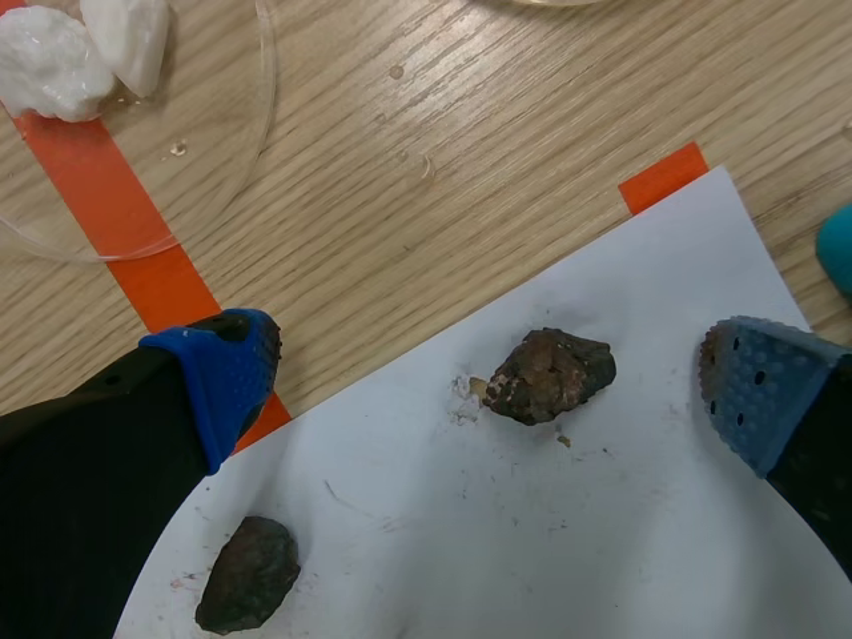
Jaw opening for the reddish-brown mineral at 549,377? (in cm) Looks like 1.8 cm.
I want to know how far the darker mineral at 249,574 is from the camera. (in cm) Close to 12.2 cm.
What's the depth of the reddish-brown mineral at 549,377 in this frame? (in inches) About 4.2 in.
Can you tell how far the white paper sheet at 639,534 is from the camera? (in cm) 12.8 cm, roughly.
